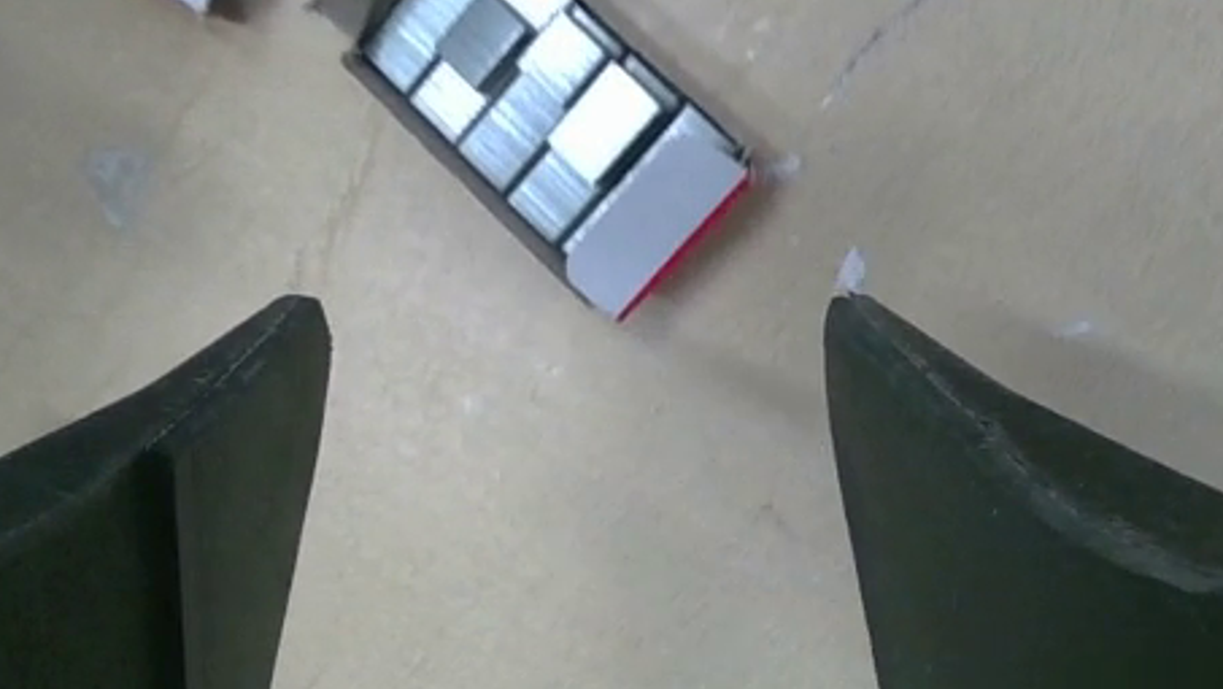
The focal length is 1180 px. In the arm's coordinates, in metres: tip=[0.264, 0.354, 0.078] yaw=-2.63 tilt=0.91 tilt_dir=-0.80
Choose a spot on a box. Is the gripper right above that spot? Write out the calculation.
Box: pixel (600, 155)
Spot straight below the gripper: (686, 277)
Gap right in the image ≈ -0.014 m
Gap up in the image ≈ 0.022 m
Image right, in the arm's axes = (cos(yaw), sin(yaw)) = (cos(-2.63), sin(-2.63)) = (-0.872, -0.490)
Image up, in the arm's axes = (-sin(yaw), cos(yaw)) = (0.490, -0.872)
Move = gap right · image right + gap up · image up = -0.014 · (-0.872, -0.490) + 0.022 · (0.490, -0.872) = (0.023, -0.012) m
Goal = tip + move = (0.264, 0.354) + (0.023, -0.012) = (0.287, 0.342) m
Length of the move = √(0.023² + (-0.012)²) = 0.026 m
Lined up (within 0.02 m)? 0.026 ≥ 0.02, so no
